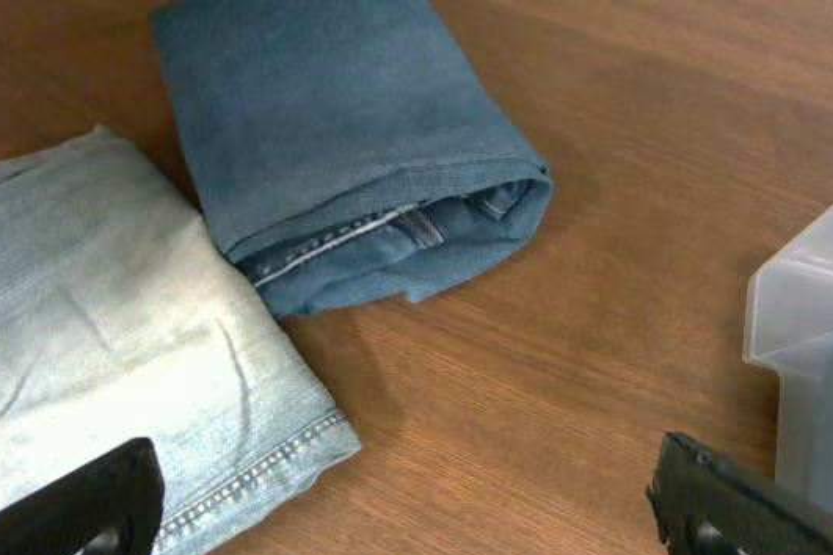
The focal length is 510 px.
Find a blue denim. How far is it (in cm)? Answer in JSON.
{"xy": [371, 177], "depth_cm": 27.0}
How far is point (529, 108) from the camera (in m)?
0.370
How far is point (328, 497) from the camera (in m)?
0.273
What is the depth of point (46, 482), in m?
0.240
